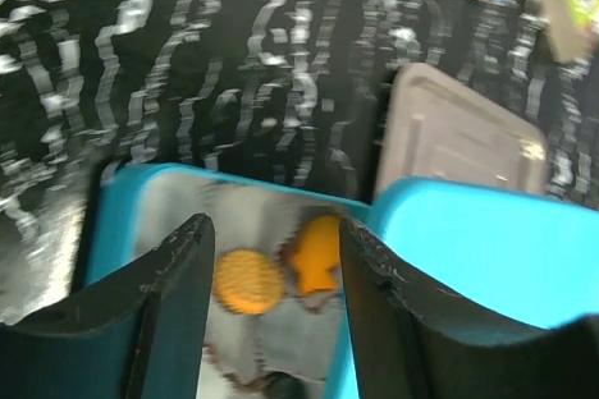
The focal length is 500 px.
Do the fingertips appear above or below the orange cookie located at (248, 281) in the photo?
above
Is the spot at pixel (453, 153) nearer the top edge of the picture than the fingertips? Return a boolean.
true
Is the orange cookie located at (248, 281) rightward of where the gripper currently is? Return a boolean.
false
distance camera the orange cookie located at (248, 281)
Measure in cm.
about 33.1 centimeters
